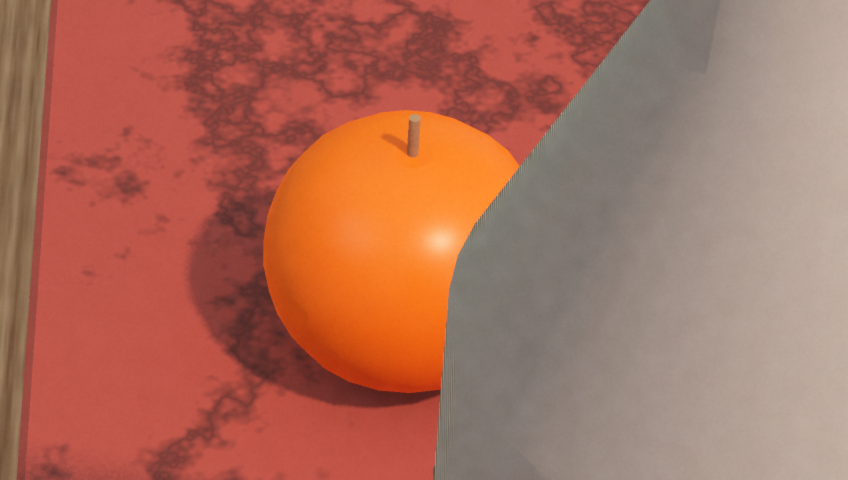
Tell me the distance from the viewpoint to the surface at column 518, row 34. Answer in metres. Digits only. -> 0.667
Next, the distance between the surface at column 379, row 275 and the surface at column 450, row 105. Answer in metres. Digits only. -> 0.120
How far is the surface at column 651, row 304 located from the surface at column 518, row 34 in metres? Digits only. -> 0.372
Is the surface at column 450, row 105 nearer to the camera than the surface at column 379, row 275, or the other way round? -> surface at column 379, row 275
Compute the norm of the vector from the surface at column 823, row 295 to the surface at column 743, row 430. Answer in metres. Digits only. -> 0.019
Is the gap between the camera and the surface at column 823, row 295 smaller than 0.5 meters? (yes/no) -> yes
